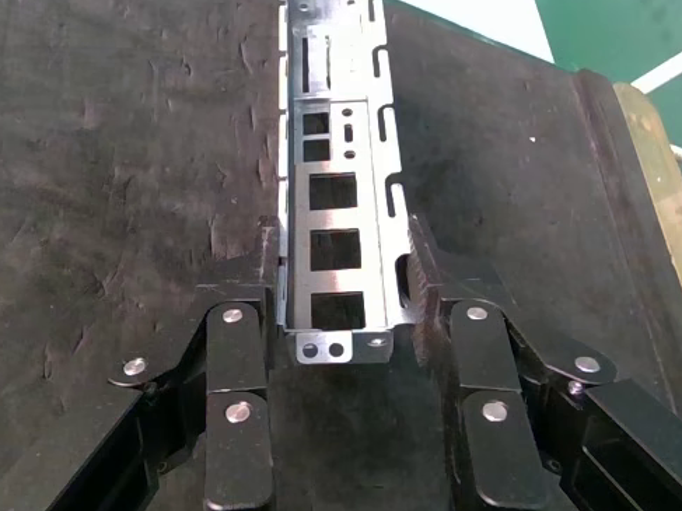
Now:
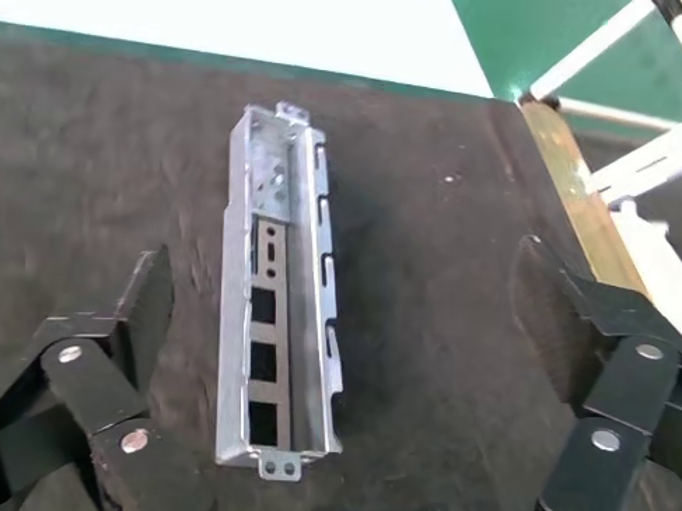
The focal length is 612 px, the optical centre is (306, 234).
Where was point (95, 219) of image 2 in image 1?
[165, 89]
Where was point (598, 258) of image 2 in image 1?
[679, 251]
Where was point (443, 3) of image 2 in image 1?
out of view
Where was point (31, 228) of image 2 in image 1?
[96, 83]
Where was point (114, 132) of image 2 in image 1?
[195, 8]
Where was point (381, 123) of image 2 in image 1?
[469, 67]
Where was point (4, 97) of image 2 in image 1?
out of view
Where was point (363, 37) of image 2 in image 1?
[441, 8]
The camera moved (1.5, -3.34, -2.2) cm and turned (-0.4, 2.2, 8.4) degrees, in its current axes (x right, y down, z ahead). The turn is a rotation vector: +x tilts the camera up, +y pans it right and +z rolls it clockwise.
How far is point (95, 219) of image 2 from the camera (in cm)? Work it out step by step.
Match in image 1: (165, 89)
Lens distortion: small
Corrected for the turn = (165, 89) rotated by (0.4, -2.2, -8.4) degrees = (120, 107)
Shift in y = 107 - 219 = -112 px
Pixels from centre = 107 - 234 = -127 px
Depth = (focal length · move down - pixels from centre · move ahead) / shift = (612 · (-3.34) - (-127) · (-2.2)) / (-112) = (-2044.08 - 279.4) / (-112) = -2323.48 / (-112) = 20.7 cm
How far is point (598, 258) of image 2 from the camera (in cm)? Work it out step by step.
Match in image 1: (679, 251)
Lens distortion: small
Corrected for the turn = (679, 251) rotated by (0.4, -2.2, -8.4) degrees = (646, 195)
Shift in y = 195 - 258 = -63 px
Pixels from centre = 195 - 234 = -39 px
Depth = (focal length · move down - pixels from centre · move ahead) / shift = (612 · (-3.34) - (-39) · (-2.2)) / (-63) = (-2044.08 - 85.8) / (-63) = -2129.88 / (-63) = 33.8 cm
